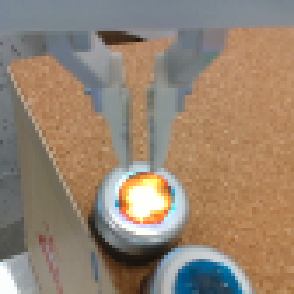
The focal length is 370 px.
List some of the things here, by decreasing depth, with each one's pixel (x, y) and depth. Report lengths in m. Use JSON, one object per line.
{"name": "beige cardboard box", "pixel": [64, 257], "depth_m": 0.385}
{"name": "blue round push button", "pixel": [208, 274], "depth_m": 0.225}

